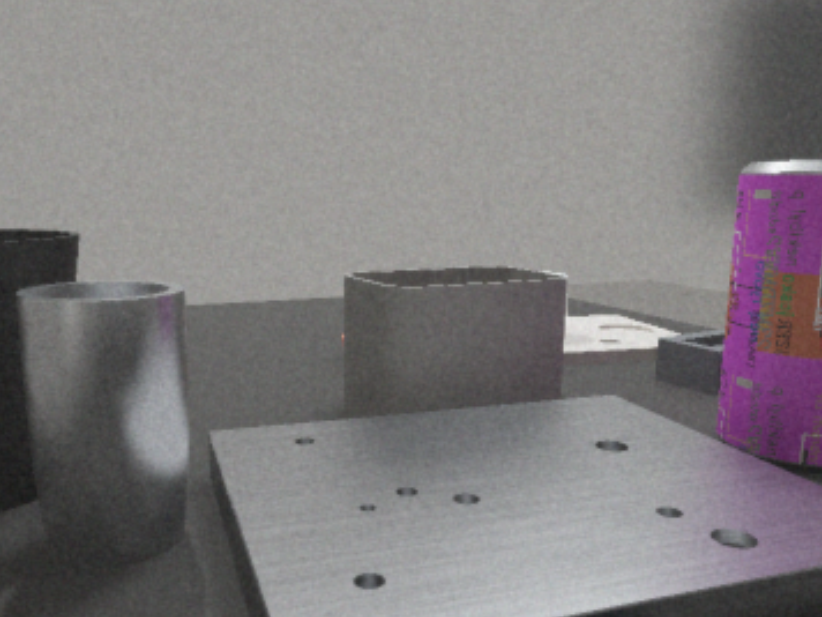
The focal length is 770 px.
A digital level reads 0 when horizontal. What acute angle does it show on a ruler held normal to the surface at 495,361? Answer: about 0°
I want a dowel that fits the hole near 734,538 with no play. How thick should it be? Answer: about 12 millimeters
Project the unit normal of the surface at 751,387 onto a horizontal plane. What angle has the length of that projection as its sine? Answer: about 90°
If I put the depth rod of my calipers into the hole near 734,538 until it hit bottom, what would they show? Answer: about 4 millimeters
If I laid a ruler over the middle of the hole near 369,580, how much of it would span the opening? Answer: about 8 millimeters
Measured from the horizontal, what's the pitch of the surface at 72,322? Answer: about 90°
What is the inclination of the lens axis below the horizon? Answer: about 9°
